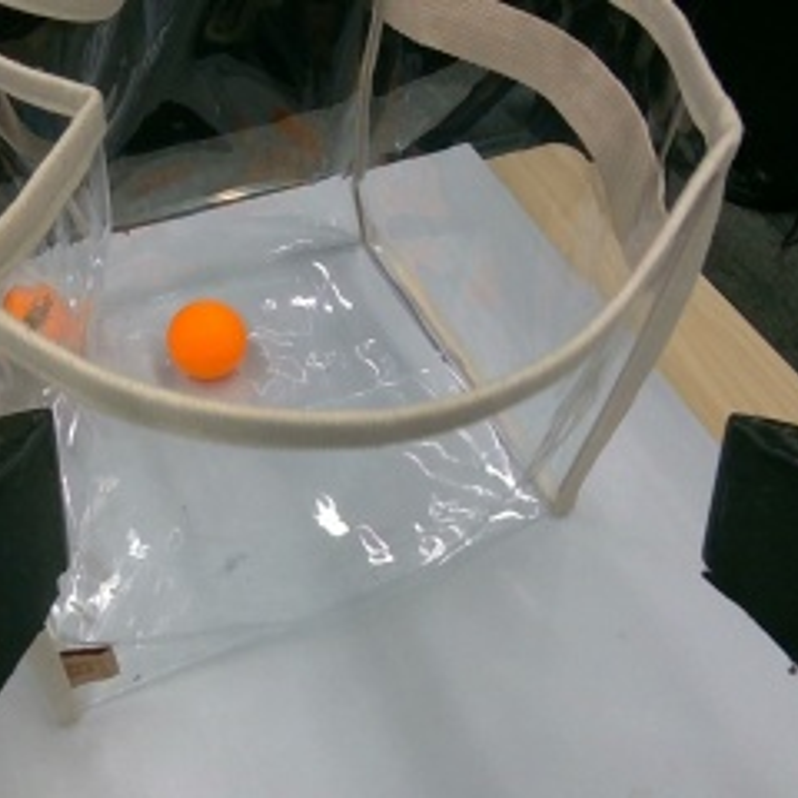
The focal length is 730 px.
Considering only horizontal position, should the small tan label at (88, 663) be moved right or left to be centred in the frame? Right.
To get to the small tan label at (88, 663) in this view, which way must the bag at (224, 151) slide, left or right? Left.
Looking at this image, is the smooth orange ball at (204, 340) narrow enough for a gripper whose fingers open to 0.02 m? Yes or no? No.
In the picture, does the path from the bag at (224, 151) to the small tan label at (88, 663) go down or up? Down.
